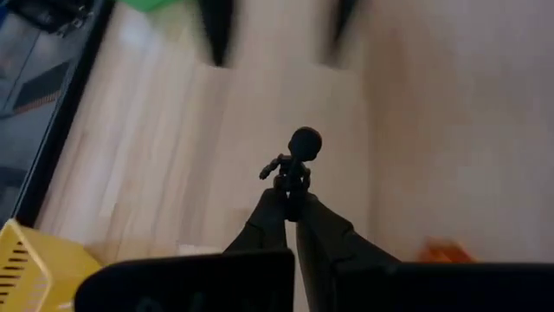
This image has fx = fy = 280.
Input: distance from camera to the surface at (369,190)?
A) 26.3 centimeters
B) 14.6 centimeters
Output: B)
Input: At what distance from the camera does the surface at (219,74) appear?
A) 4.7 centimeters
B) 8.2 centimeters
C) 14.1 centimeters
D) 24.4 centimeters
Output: D)
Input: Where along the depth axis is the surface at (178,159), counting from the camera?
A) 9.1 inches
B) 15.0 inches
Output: A)
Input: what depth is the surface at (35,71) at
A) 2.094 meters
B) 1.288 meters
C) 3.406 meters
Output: C)
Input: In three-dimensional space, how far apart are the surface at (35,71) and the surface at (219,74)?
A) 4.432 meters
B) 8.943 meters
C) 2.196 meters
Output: A)
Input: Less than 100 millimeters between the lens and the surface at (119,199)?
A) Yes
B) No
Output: B)
